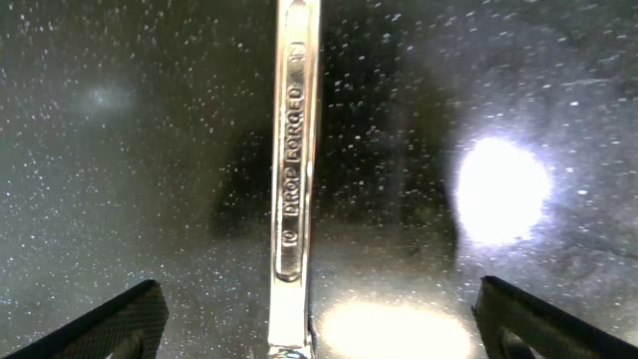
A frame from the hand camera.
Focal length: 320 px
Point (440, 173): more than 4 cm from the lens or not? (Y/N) Y
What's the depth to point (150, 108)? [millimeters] 108 mm
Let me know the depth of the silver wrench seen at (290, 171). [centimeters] 10.7 cm
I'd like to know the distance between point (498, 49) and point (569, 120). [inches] 1.2 in
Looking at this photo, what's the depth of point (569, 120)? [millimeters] 93 mm
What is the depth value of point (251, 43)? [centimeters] 9.8 cm
